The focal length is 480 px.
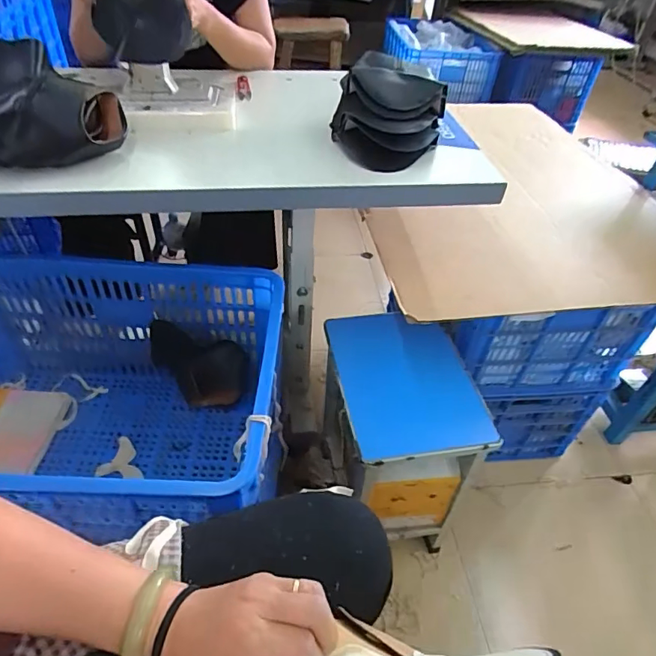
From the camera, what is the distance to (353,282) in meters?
1.76

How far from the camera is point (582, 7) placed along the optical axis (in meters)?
2.24

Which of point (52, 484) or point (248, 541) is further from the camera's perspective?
point (52, 484)

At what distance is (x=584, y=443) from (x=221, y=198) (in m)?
1.14

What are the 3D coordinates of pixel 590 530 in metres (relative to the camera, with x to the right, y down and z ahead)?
(0.615, 0.475, 1.122)

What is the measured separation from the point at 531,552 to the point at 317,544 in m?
0.86

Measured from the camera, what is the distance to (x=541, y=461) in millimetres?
1244

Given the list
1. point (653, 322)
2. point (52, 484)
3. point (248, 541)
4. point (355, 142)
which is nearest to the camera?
point (248, 541)

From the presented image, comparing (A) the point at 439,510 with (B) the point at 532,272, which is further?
(A) the point at 439,510

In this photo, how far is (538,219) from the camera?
95.3 centimetres

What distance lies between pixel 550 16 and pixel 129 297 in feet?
8.04

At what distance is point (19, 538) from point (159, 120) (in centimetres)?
66.7

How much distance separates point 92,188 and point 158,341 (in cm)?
33.1

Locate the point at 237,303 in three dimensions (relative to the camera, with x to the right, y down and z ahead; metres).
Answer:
(-0.164, -0.044, 0.865)

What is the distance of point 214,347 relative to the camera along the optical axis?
922 mm

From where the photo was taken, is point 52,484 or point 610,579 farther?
point 610,579

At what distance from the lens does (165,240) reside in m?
1.58

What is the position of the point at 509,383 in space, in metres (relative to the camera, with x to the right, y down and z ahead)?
(0.387, 0.119, 1.021)

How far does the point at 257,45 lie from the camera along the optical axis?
1.01m

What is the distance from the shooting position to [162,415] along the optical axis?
0.93m

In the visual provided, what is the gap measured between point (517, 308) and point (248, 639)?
637 mm

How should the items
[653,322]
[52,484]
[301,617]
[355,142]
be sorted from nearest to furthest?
1. [301,617]
2. [52,484]
3. [355,142]
4. [653,322]

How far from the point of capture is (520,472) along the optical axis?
4.007 ft
